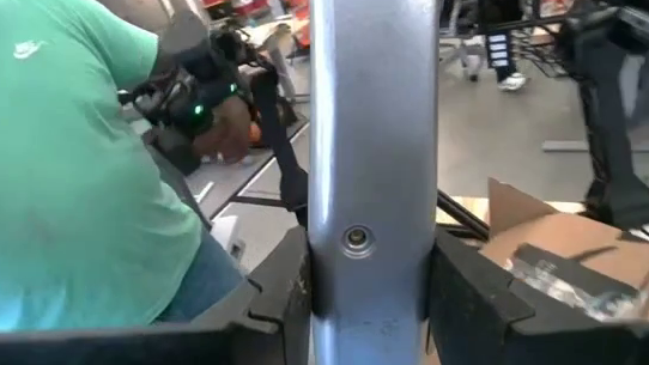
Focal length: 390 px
The point at (551, 158) or the green shirt at (59, 163): which one is nearer the camera?
Closer: the green shirt at (59, 163)
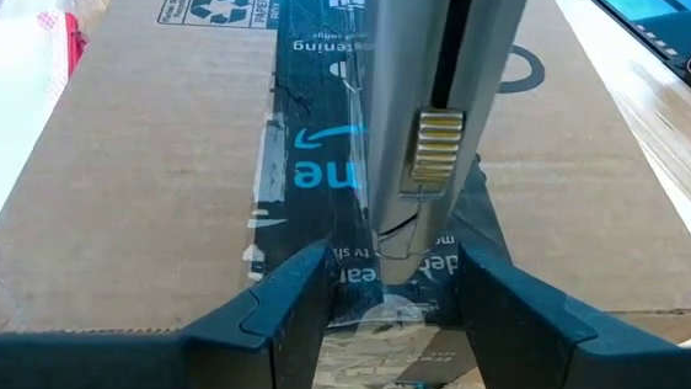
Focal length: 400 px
The point at (197, 31) or the grey box cutter at (448, 84): which one is nearer the camera?
Closer: the grey box cutter at (448, 84)
